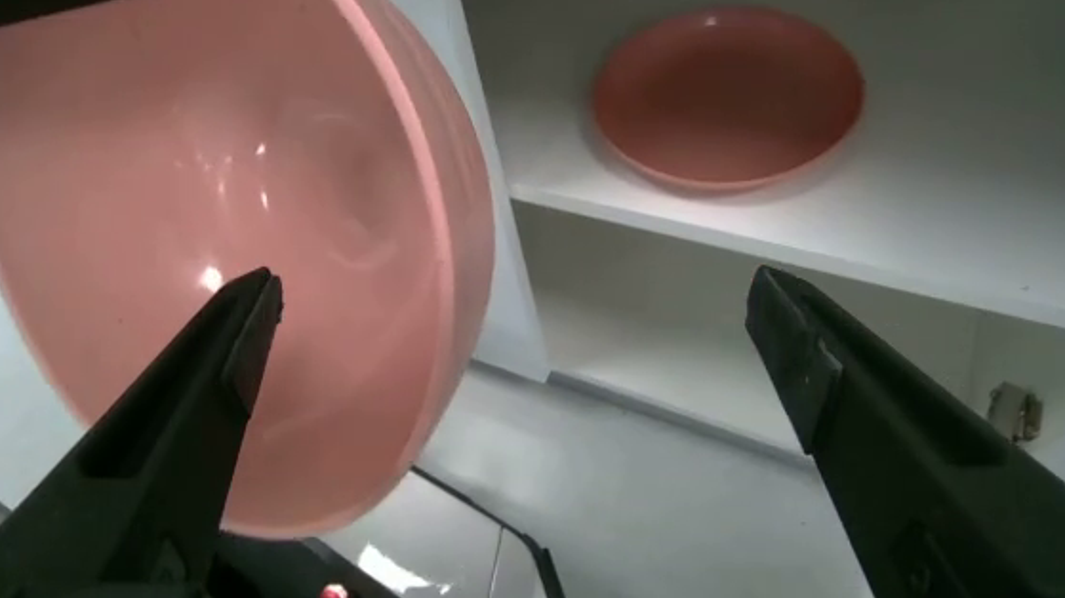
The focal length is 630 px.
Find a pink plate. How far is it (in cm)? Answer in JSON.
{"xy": [728, 98], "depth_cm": 42.2}
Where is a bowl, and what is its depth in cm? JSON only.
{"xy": [229, 225], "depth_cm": 17.1}
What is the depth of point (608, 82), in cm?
44.1
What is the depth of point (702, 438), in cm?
71.6
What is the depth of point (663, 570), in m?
0.67
